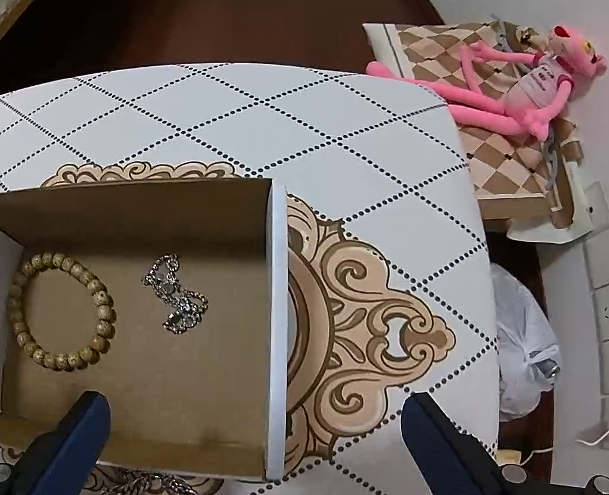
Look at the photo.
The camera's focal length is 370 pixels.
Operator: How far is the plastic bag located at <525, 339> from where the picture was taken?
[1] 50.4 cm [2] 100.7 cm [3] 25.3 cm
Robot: 1
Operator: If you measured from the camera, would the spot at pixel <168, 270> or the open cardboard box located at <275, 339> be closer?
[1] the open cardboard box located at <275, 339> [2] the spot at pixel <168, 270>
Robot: 1
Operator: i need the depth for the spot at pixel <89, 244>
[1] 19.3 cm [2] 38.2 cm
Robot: 1
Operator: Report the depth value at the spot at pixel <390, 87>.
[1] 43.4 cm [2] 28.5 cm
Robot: 2
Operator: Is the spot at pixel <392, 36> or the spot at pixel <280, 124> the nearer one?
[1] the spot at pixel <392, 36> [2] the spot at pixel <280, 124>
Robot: 2
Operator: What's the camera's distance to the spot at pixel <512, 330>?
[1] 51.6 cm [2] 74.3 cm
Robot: 1
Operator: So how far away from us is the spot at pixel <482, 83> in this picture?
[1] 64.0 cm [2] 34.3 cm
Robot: 1
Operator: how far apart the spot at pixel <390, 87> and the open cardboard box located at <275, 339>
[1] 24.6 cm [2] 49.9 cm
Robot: 1
